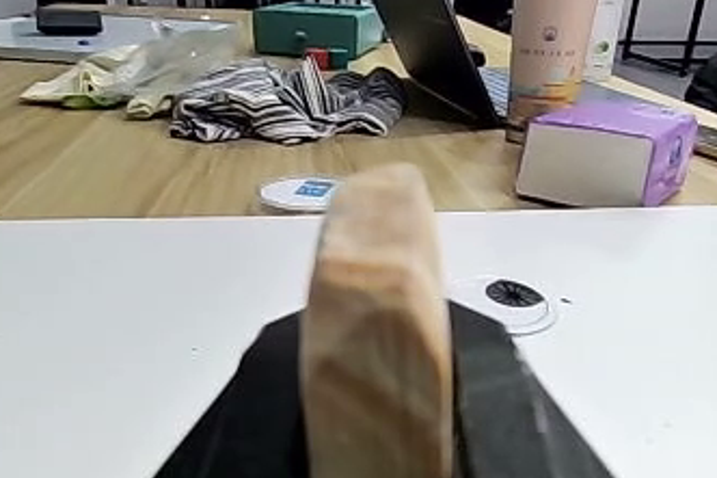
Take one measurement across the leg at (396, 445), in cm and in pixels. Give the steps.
Actual size ~ 1.4 cm
Edges: (306, 448), (451, 444)
Size in pixels = sqrt((451 - 306)**2 + (448 - 444)**2) = 145 px
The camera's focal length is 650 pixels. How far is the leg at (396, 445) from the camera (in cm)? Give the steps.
Depth = focal length * actual size / size in pixels = 650 * 1.4 / 145 = 6.3 cm
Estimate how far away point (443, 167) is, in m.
0.471
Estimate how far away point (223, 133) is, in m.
0.520
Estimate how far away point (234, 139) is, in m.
0.520
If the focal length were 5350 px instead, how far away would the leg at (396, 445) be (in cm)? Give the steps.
Depth = focal length * actual size / size in pixels = 5350 * 1.4 / 145 = 51.7 cm
